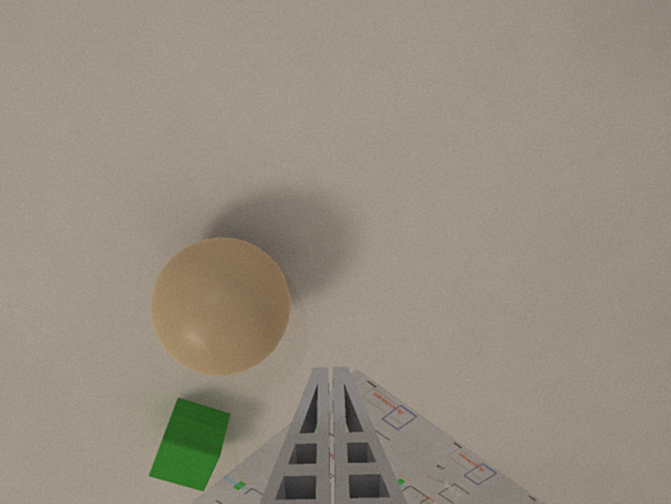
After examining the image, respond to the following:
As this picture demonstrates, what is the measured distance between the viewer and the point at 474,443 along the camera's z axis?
0.313 m

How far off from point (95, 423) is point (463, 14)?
0.282 metres

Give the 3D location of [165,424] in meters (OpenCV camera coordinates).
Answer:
(-0.096, 0.097, 0.310)

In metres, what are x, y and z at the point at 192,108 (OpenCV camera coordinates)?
(-0.058, -0.058, 0.220)

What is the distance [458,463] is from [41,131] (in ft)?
0.909

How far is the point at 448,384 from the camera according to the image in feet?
0.953

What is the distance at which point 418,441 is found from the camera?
312 millimetres

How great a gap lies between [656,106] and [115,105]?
215 millimetres

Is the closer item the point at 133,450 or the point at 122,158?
the point at 122,158

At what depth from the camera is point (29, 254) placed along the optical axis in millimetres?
255

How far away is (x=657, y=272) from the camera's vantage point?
0.832ft

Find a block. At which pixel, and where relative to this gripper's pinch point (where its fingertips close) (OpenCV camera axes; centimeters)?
(190, 445), offset (-7.2, 7.0, 16.0)

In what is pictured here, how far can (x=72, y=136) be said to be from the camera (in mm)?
227

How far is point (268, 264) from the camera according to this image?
223 mm

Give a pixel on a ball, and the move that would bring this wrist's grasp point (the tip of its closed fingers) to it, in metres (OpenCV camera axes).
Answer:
(220,306), offset (-0.042, -0.007, 0.087)

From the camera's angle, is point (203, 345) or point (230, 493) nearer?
point (203, 345)

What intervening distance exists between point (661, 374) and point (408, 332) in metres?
0.135

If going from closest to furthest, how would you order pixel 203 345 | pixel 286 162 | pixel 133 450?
pixel 203 345
pixel 286 162
pixel 133 450

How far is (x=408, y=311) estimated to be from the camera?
10.53 inches
